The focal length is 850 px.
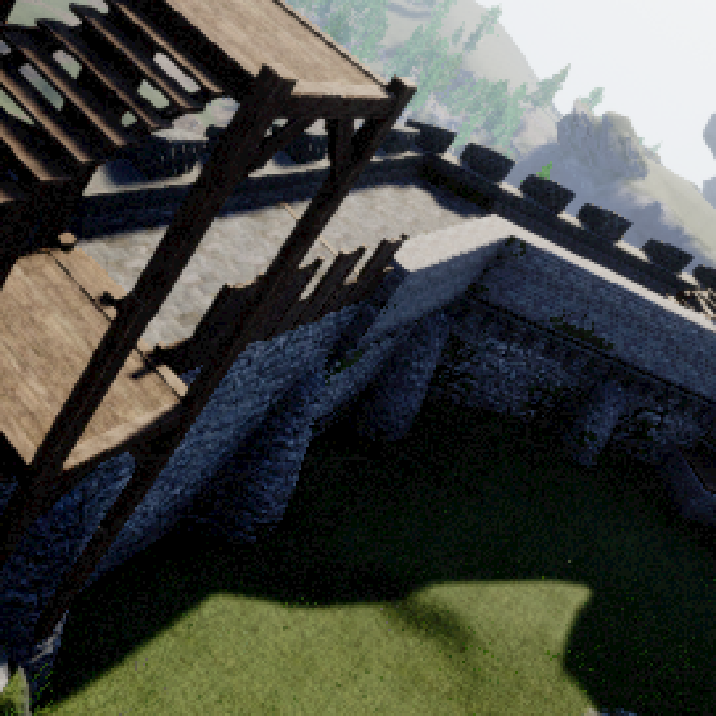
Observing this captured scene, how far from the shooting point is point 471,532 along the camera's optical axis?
28.2m

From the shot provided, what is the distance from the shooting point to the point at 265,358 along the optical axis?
18560mm

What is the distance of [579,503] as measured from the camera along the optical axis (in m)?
32.1

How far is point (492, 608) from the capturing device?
25705 mm

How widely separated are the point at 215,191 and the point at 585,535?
25120 mm

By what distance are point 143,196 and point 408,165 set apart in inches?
539

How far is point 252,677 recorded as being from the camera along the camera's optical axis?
2086 centimetres

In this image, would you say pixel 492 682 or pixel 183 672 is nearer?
pixel 183 672

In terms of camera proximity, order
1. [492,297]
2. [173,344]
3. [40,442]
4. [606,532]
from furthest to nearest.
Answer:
[606,532] → [492,297] → [173,344] → [40,442]

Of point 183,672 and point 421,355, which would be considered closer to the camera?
point 183,672

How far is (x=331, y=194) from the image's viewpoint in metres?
11.1

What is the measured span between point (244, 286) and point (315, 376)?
828 centimetres

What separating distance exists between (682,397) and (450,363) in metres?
10.0

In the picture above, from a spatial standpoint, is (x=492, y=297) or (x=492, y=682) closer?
(x=492, y=682)

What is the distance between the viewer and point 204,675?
20249 mm

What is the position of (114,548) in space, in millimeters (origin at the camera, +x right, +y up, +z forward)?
(-5661, -4181, 20424)

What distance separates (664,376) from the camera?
3333 centimetres

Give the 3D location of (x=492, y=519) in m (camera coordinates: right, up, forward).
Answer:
(4.23, -4.84, 29.10)

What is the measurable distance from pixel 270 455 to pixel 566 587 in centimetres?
1077

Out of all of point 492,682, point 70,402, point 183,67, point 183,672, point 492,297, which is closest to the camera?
point 183,67

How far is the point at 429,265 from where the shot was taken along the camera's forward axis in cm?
2195

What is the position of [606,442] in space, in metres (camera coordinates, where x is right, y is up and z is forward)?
(9.38, -2.85, 34.27)

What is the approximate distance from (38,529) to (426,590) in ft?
43.3
